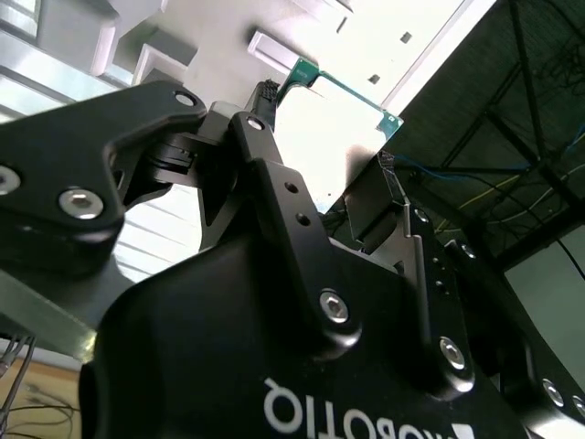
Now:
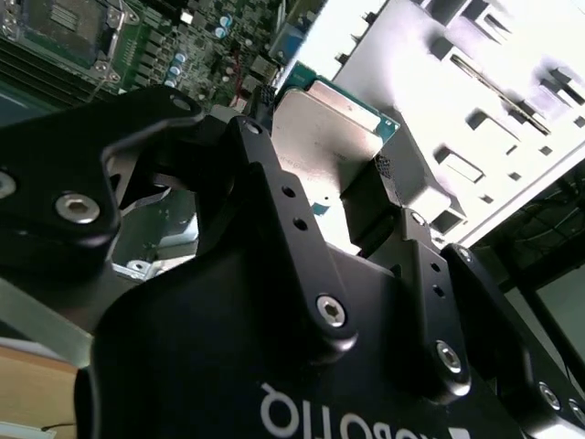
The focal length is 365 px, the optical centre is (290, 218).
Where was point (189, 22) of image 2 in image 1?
out of view
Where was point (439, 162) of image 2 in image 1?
[253, 44]
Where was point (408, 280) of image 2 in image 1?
on the gripper
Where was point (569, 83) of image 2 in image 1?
out of view
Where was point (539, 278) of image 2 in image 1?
[509, 259]
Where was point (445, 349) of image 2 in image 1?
on the gripper
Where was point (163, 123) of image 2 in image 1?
on the gripper
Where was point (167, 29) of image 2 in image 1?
out of view
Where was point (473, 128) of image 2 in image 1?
out of view
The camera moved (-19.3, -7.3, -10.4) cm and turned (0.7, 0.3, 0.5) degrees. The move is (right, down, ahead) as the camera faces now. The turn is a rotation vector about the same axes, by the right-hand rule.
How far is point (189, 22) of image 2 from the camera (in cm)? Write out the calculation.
Match in image 1: out of view, so can't triangulate
Depth by eye ≈ 27.8 cm
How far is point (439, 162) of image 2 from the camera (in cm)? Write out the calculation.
Match in image 1: (253, 44)
Lens distortion: small
Without the rotation = (253, 44) rotated by (-0.7, -0.3, -0.5) degrees = (250, 50)
Shift in x = 250 - 439 = -189 px
Pixels from centre = 250 - 290 = -40 px
Depth = (focal length · move right - pixels from centre · move ahead) / shift = (365 · (-19.3) - (-40) · (-10.4)) / (-189) = (-7044.5 - 416) / (-189) = -7460.5 / (-189) = 39.5 cm
